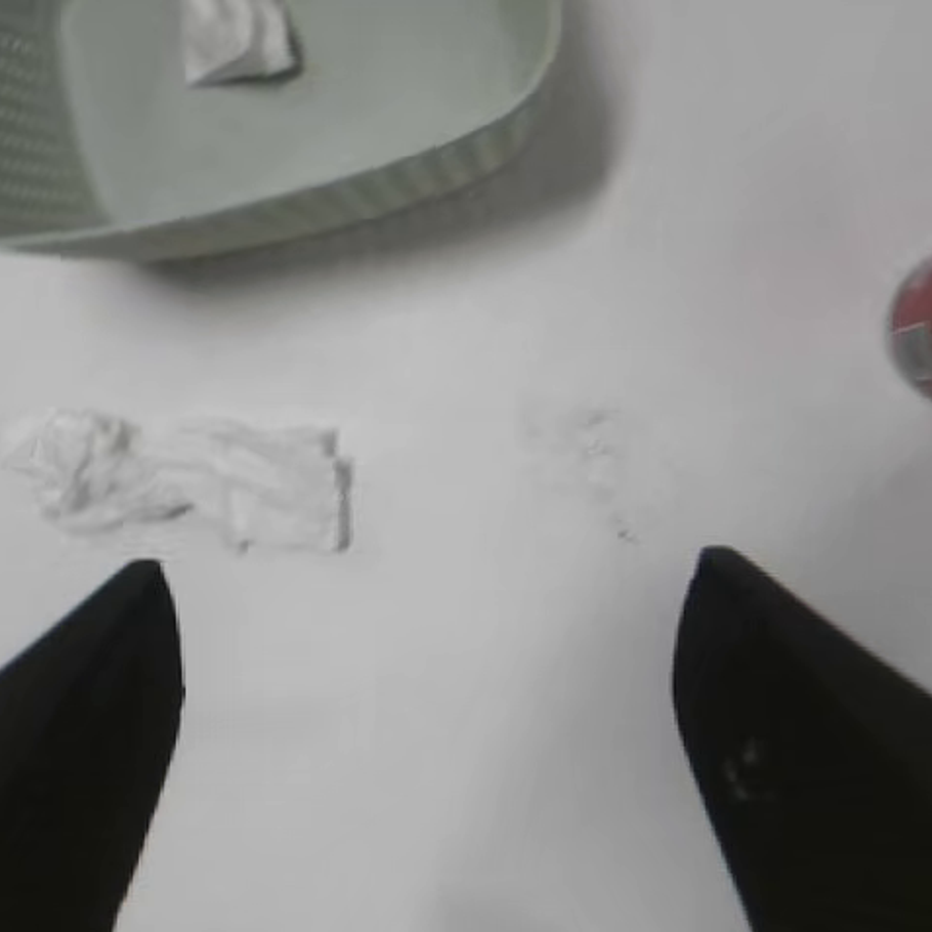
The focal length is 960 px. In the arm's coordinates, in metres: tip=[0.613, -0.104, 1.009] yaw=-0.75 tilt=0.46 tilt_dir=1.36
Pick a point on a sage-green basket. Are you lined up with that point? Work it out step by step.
Sage-green basket: pixel (73, 145)
Going straight down, the gripper lands at: (575, 481)
Error right in the picture ≈ -0.189 m
Error up in the picture ≈ 0.126 m
Picture right, in the arm's axes = (cos(yaw), sin(yaw)) = (cos(-0.75), sin(-0.75)) = (0.732, -0.682)
Picture up, in the arm's axes = (-sin(yaw), cos(yaw)) = (0.682, 0.732)
Move = error right × picture right + error up × picture up = -0.189 × (0.732, -0.682) + 0.126 × (0.682, 0.732) = (-0.052, 0.221) m
Goal = tip + move = (0.613, -0.104) + (-0.052, 0.221) = (0.561, 0.117) m
Distance to move = √((-0.052)² + 0.221²) = 0.227 m
Lined up (within 0.02 m)? 0.227 ≥ 0.02, so no
